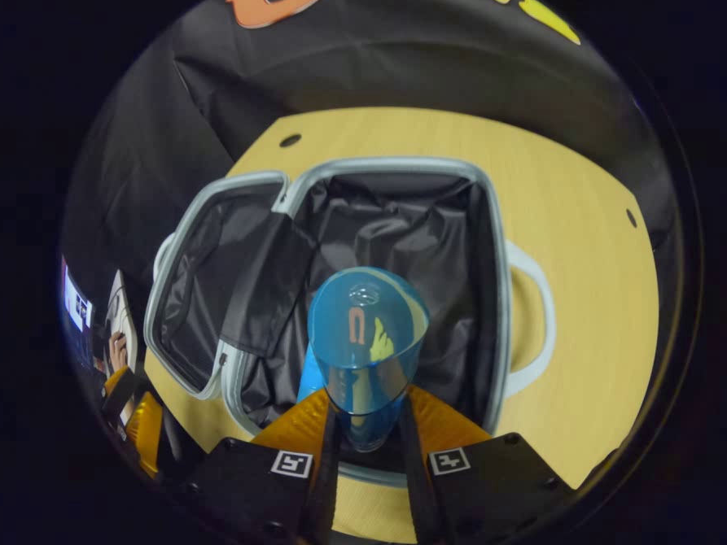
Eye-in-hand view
The scene depth at the point at [517, 384] is 17.5 cm.
The camera is separated from the blue bottle at [368, 346] by 7.4 cm.
The depth of the point at [422, 211] exceeds that of the point at [369, 333] by 22.4 cm.
The straight-line distance between the point at [383, 93] and the blue bottle at [368, 346] is 64.7 cm.
Comparing the point at [483, 138] and the point at [439, 378], the more distant object is the point at [483, 138].
